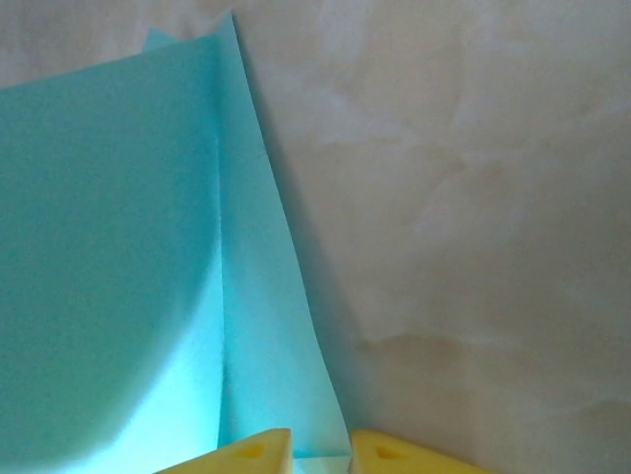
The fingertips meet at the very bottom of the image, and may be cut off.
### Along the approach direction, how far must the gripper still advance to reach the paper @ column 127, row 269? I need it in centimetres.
Approximately 1.7cm.

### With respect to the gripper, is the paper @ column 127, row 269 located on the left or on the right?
It's left for the paper @ column 127, row 269.

